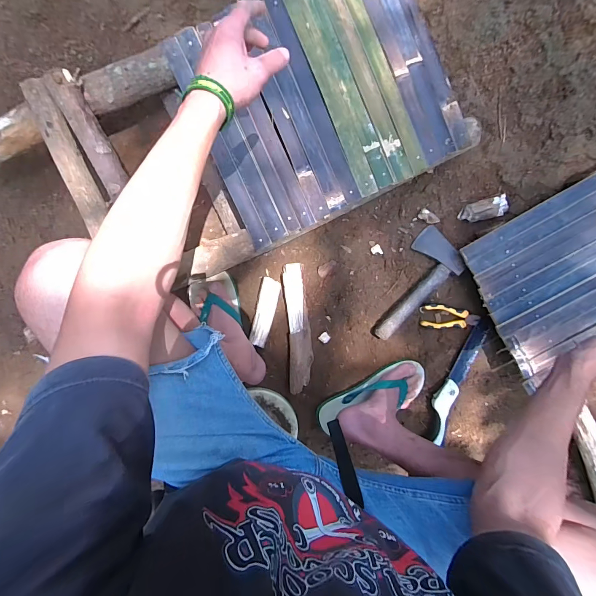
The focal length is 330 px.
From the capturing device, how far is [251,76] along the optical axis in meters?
0.362

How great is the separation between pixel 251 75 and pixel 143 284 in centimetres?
25.5

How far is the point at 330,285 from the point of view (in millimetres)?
768

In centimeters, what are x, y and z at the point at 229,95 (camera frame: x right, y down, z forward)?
(-7.2, -21.6, 35.4)

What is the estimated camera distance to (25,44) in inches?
27.18

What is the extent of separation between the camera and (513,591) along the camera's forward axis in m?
0.286

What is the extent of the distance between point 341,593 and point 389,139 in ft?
2.180

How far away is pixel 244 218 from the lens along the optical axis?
24.89 inches

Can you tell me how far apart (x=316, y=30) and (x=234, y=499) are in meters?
0.748

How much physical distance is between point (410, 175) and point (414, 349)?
0.388m

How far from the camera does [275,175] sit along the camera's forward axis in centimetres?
63.0

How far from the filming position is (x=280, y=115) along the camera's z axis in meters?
0.619

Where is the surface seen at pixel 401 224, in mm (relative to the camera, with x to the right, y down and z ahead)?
(233, -166, 746)

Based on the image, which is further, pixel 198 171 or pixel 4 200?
pixel 4 200

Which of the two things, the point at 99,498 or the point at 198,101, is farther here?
the point at 198,101

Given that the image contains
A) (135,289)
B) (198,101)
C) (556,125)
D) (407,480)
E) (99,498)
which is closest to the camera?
(99,498)

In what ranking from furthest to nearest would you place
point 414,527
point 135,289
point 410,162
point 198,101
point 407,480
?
point 410,162 → point 407,480 → point 414,527 → point 198,101 → point 135,289

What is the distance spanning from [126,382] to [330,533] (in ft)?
0.834

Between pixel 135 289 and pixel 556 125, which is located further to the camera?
pixel 556 125

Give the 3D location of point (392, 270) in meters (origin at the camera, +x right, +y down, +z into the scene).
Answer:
(0.217, -0.063, 0.763)

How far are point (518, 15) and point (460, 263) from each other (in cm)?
52.6

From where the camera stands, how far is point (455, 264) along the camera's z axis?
0.728 metres

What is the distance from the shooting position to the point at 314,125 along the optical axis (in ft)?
2.048
